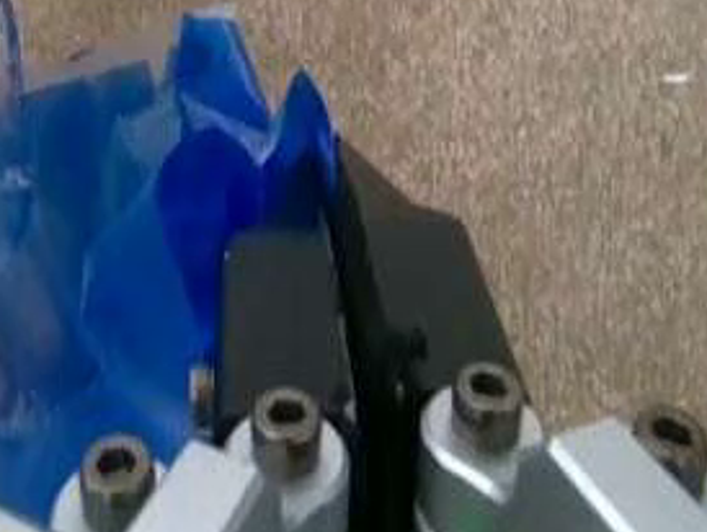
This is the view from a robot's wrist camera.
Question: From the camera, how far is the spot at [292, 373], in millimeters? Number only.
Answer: 96

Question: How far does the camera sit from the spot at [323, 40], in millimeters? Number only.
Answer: 325

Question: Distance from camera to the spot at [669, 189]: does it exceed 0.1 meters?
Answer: Yes

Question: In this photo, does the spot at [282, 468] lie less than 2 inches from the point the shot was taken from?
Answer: No

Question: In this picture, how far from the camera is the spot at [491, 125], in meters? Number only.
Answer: 0.308

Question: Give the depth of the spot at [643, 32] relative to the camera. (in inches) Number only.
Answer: 12.2

